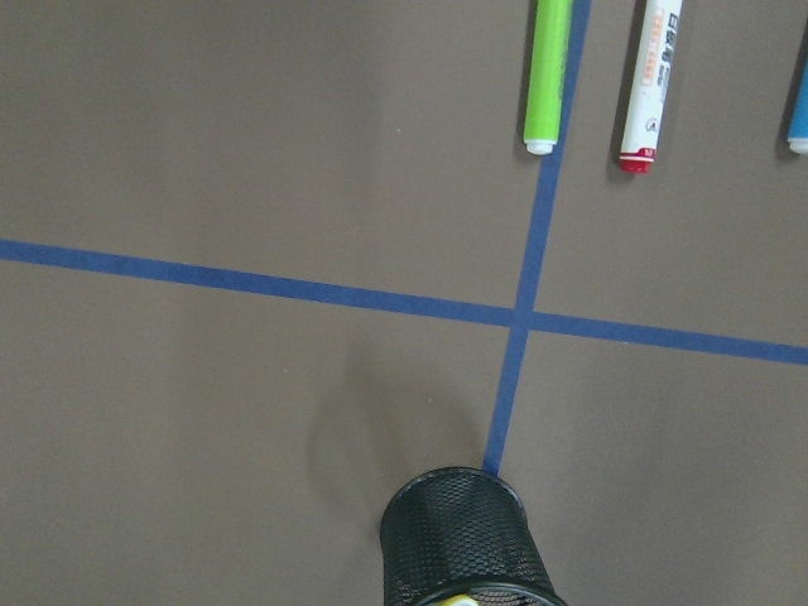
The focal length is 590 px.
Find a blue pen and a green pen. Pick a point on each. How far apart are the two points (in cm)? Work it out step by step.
Blue pen: at (798, 133), depth ≈ 28.0 cm
Green pen: at (548, 76), depth ≈ 26.7 cm
Difference in the image plane ≈ 12.5 cm
Depth difference = 28.0 - 26.7 = 1.3 cm
Straight-line distance = √(difference in the image plane² + depth difference²) = √(12.5² + 1.3²) = 12.6 cm
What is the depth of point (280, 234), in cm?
28.9
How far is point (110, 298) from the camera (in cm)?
29.3
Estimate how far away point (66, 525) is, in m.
0.321
